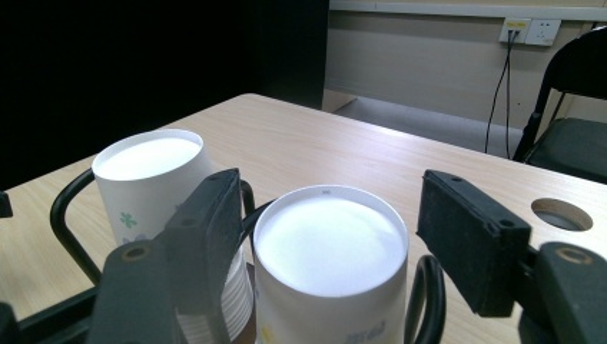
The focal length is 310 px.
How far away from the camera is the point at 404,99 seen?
1532 mm

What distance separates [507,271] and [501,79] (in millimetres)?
1446

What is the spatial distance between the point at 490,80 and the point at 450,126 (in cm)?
26.7

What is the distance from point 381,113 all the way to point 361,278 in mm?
1694

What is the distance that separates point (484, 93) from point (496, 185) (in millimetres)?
1151

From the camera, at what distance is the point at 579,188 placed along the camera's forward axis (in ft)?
1.126

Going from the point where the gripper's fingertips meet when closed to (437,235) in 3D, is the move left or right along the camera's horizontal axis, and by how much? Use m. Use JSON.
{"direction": "right", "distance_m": 0.032}

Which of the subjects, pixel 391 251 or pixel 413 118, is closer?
pixel 391 251

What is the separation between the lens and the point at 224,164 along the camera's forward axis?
42.1 centimetres

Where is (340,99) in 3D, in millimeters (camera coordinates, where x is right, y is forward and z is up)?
(219, 1838, 424)

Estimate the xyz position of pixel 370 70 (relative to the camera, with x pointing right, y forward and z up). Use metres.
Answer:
(0.339, 1.569, 0.507)

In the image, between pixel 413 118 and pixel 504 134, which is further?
pixel 413 118

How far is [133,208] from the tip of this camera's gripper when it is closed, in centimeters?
9.1

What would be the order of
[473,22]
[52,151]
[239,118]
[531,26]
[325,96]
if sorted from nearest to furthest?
1. [239,118]
2. [52,151]
3. [531,26]
4. [473,22]
5. [325,96]

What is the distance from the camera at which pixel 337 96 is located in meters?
1.841

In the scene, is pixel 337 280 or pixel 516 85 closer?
pixel 337 280

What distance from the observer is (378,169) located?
1.286ft

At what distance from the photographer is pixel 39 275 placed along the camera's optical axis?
278mm

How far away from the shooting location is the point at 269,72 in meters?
1.180

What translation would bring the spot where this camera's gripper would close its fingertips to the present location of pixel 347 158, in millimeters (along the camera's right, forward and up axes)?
(51, 307, 24)

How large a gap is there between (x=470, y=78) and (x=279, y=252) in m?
1.471

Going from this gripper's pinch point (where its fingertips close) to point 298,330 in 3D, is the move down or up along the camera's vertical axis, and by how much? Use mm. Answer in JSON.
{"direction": "down", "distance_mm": 38}

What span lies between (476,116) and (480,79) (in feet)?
0.541

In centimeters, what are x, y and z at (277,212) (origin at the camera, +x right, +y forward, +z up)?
(-0.9, 11.3, -1.5)

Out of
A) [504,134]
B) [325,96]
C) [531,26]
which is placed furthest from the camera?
[325,96]

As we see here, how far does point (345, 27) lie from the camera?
153.9cm

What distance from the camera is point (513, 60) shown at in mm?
1192
